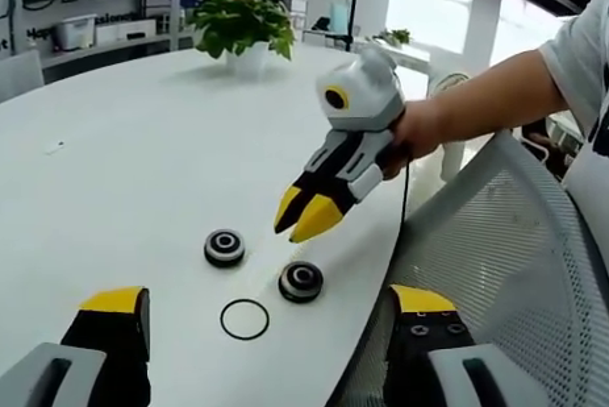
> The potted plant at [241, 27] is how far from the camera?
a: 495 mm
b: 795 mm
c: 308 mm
b
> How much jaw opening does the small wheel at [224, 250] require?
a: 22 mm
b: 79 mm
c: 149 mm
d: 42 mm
d
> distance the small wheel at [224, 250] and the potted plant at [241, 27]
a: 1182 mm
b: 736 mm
b
